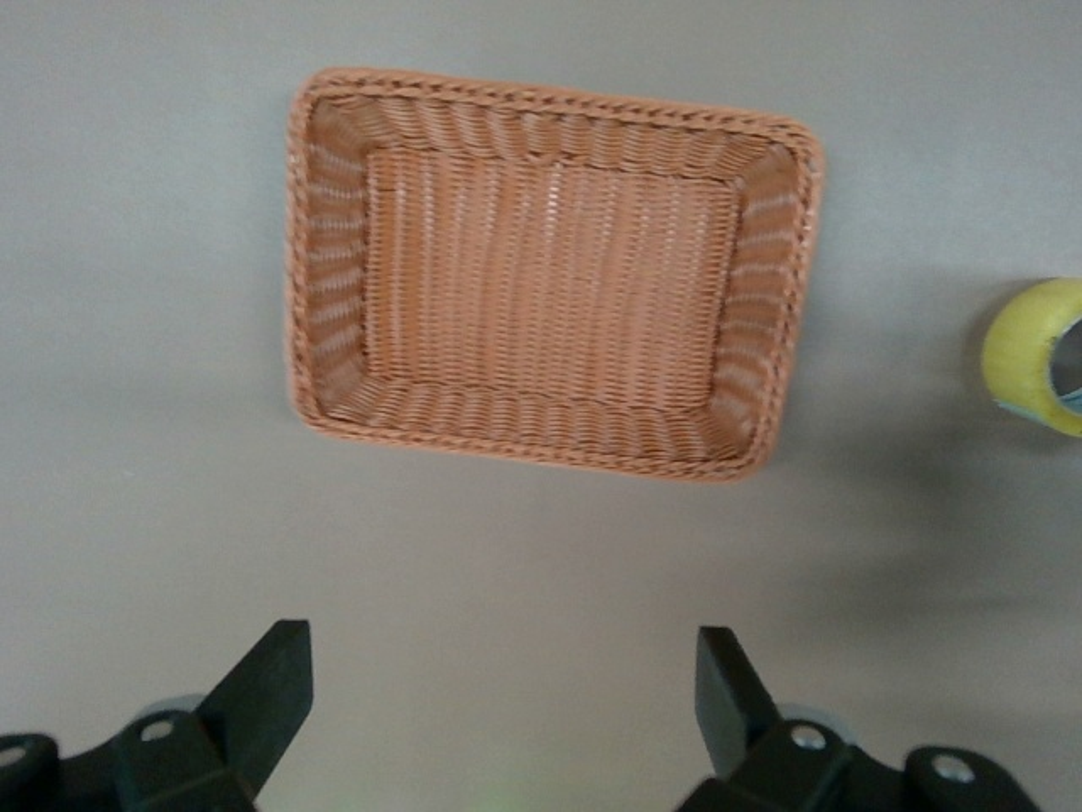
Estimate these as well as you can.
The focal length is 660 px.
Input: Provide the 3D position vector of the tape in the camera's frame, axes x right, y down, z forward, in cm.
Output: (34.2, -5.9, 46.1)
